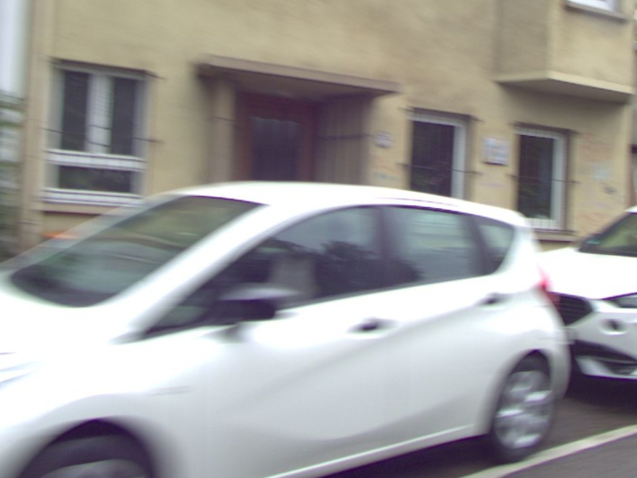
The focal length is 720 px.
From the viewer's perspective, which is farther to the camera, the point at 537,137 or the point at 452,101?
the point at 537,137

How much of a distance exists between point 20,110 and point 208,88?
1.90 m

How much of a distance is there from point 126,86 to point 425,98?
357 cm

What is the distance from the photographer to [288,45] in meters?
8.04

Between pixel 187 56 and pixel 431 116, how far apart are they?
321 cm

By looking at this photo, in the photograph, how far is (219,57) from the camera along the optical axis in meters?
7.11

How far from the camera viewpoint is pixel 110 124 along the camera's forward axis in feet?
24.6

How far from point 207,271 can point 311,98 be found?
5797 mm

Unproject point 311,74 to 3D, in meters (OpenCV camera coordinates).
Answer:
(-0.08, -1.66, 7.51)

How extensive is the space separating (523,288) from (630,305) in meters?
1.45

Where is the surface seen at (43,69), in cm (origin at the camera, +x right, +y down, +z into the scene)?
(-268, -159, 690)

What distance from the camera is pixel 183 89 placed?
7.59 m

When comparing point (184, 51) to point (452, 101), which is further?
point (452, 101)

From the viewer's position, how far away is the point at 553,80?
30.4 ft

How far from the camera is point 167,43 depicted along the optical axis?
7493mm

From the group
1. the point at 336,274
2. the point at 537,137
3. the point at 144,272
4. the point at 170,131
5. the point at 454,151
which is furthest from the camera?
the point at 537,137

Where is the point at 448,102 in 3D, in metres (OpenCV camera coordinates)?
(1.61, -1.63, 8.94)

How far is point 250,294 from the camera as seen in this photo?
14.7 feet

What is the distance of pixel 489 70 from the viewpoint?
9185 mm

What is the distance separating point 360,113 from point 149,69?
2.39m

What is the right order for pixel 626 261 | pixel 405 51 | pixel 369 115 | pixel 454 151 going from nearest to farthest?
pixel 626 261 < pixel 369 115 < pixel 405 51 < pixel 454 151

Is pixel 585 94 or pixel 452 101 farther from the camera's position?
pixel 585 94

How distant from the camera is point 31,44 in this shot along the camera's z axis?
6933 mm
